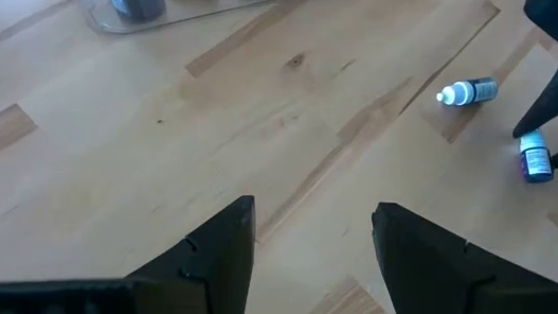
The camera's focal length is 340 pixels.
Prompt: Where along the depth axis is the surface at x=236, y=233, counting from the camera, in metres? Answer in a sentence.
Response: The estimated depth of the surface at x=236, y=233 from the camera is 0.078 m.

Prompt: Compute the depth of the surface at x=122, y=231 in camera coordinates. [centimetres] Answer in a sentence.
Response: The camera is separated from the surface at x=122, y=231 by 21.4 cm.

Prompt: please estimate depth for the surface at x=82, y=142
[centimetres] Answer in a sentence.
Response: Measured from the camera, the surface at x=82, y=142 is 22.6 cm away.

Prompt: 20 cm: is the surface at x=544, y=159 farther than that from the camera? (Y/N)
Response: Y

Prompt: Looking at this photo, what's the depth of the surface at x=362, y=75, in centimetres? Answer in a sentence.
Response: The distance from the camera to the surface at x=362, y=75 is 28.8 cm.

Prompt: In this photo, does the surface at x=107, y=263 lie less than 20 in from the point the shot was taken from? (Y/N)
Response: Y

